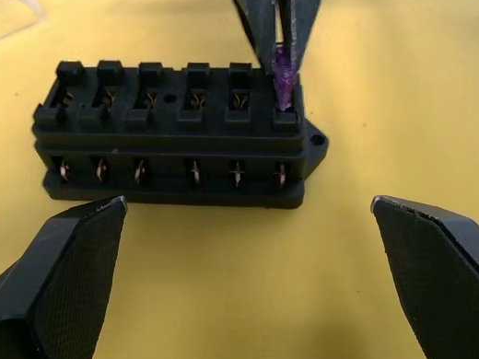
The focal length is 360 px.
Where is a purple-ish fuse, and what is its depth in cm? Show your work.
Position in the image: (286, 78)
Edge pixels: (285, 50), (285, 110)
Span in pixels = 110 − 50 = 60 px
Actual span ≈ 1.8 cm
Distance = focal length × actual span ÷ span in pixels = 360 × 1.8 ÷ 60 = 10.8 cm
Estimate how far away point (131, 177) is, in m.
0.131
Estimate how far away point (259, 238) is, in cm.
12.6
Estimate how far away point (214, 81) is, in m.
0.133
